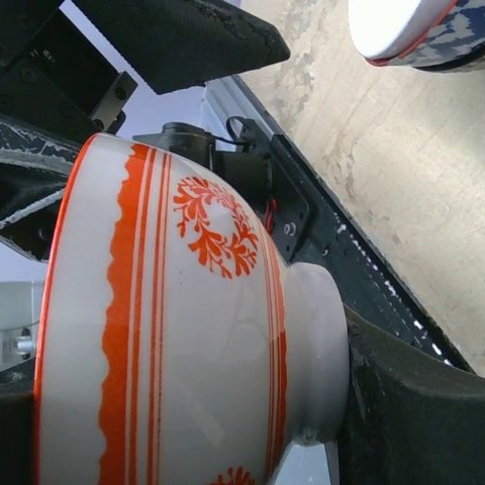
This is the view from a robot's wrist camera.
### In this image, how far are the gripper's fingertips from the blue patterned bowl located at (x=467, y=32)? (in cm)
13.5

